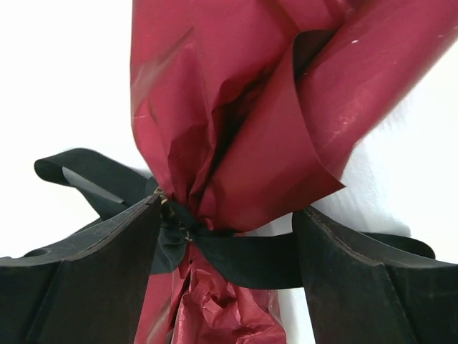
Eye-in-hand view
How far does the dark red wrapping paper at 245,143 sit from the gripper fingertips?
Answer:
From the fingertips, the distance to the dark red wrapping paper at 245,143 comes to 4.2cm.
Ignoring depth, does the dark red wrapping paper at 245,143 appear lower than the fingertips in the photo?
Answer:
No.
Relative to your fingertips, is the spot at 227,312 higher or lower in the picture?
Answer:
The spot at 227,312 is lower in the picture.
